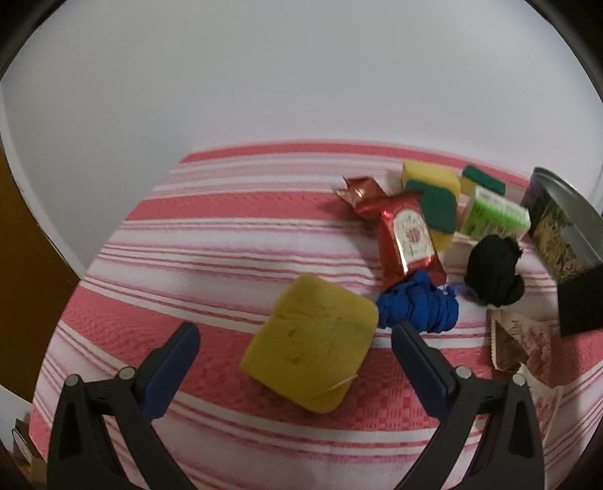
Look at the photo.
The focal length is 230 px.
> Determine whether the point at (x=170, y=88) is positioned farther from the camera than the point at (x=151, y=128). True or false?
False.
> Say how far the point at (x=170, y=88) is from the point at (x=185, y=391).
The actual distance between the point at (x=170, y=88) and the point at (x=185, y=391) is close to 473mm.
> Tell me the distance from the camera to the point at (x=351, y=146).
In this image, the depth of the point at (x=351, y=146) is roughly 345mm.
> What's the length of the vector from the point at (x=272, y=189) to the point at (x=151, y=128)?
The distance separating the point at (x=272, y=189) and the point at (x=151, y=128) is roughly 346mm.
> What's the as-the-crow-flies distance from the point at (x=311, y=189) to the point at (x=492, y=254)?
Taking depth into account, the point at (x=311, y=189) and the point at (x=492, y=254) are 209mm apart.
